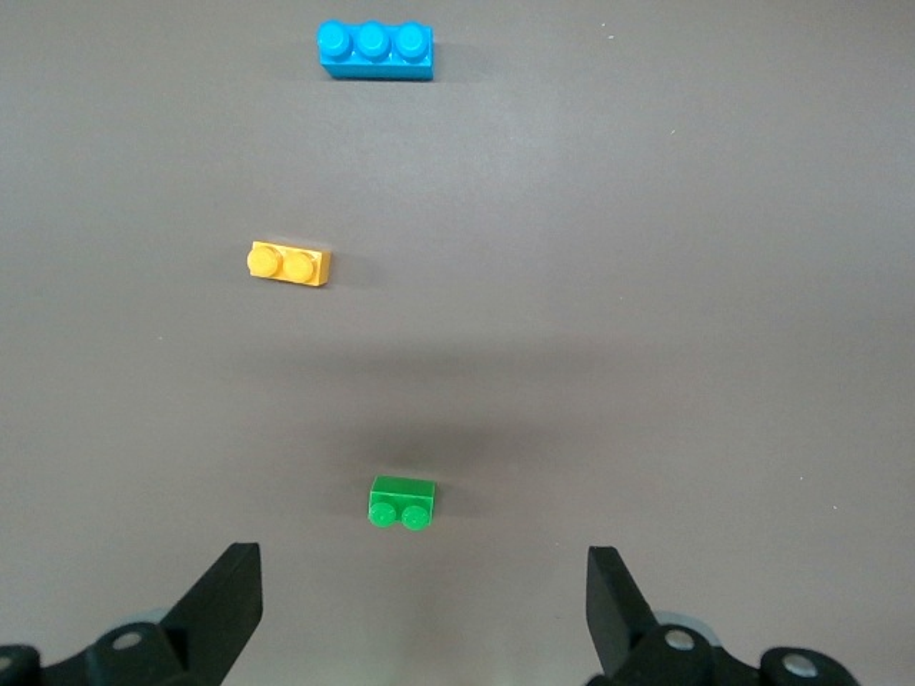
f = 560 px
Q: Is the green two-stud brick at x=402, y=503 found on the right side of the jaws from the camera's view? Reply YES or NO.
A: NO
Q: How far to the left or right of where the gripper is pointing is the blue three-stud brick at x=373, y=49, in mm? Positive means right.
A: -63
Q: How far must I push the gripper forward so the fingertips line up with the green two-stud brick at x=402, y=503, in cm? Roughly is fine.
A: 38
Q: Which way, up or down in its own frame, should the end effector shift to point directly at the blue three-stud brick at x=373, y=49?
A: up
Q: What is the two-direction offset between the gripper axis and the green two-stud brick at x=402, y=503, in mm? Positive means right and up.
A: -50, -126
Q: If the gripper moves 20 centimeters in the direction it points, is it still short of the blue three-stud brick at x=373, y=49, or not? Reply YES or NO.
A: YES
